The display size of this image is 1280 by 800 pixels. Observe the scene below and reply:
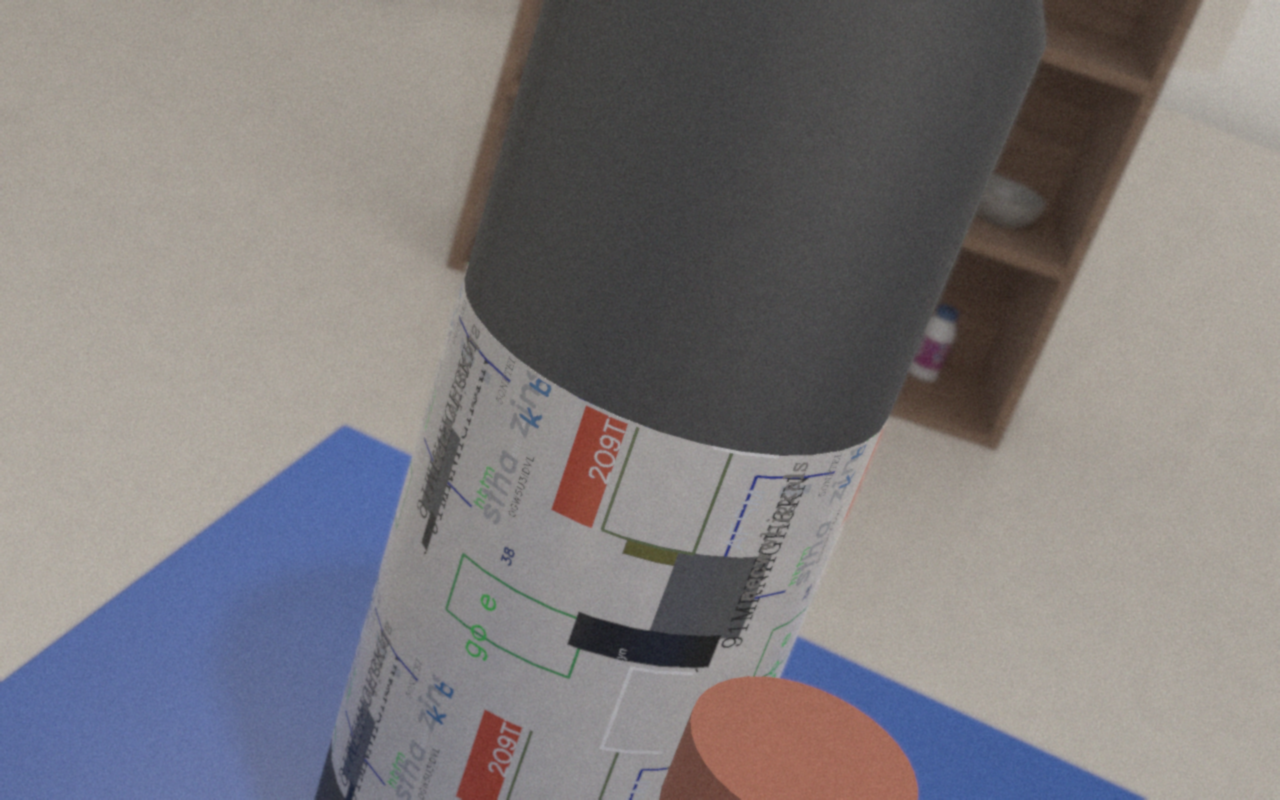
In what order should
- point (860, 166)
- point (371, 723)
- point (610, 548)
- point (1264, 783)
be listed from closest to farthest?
point (860, 166) → point (610, 548) → point (371, 723) → point (1264, 783)

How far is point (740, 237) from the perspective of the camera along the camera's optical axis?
0.962ft

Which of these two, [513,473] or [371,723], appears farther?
[371,723]

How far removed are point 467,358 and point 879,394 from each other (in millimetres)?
77

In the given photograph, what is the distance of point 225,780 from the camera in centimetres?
42.7

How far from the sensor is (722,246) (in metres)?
0.294

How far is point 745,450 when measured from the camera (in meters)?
0.313

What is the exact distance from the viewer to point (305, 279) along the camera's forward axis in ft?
7.186

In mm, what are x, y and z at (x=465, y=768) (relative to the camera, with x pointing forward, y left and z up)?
(349, 34, -73)

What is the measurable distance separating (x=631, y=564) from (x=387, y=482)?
0.257m

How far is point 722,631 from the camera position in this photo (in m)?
0.335

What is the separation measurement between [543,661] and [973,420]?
83.21 inches

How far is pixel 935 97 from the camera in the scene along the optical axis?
0.943 ft

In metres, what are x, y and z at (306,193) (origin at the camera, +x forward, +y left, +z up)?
(2.420, 0.456, 0.282)

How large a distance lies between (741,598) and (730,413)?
42 mm

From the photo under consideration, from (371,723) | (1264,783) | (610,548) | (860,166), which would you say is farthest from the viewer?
(1264,783)

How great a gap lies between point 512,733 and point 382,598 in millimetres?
42

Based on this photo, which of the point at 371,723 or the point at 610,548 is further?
the point at 371,723

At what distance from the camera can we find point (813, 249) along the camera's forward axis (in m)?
0.295

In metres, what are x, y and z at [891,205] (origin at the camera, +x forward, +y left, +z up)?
(0.296, -0.042, 0.032)

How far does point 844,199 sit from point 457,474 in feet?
0.306

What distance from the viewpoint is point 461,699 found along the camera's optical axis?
344 mm
